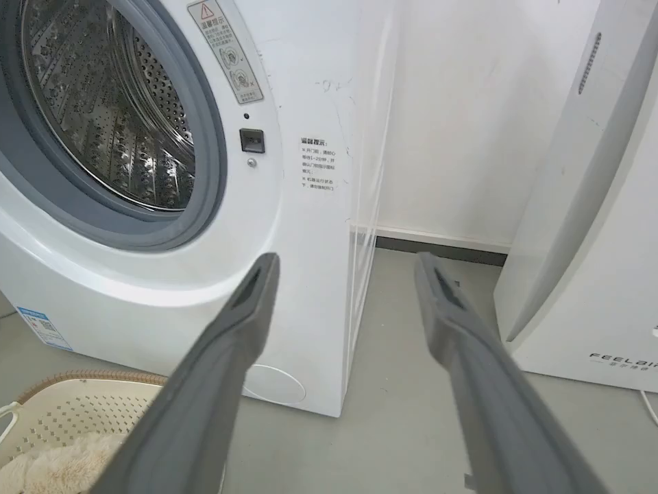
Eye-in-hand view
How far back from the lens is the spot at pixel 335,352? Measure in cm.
Depth: 45.4 cm.
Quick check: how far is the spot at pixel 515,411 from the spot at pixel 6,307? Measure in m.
I get 1.090 m.
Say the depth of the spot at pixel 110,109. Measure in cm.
57.0 cm from the camera.
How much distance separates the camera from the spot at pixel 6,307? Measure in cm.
Roughly 79.3 cm.
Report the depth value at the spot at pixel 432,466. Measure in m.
Maybe 0.532 m.
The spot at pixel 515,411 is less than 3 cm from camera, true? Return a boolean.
false
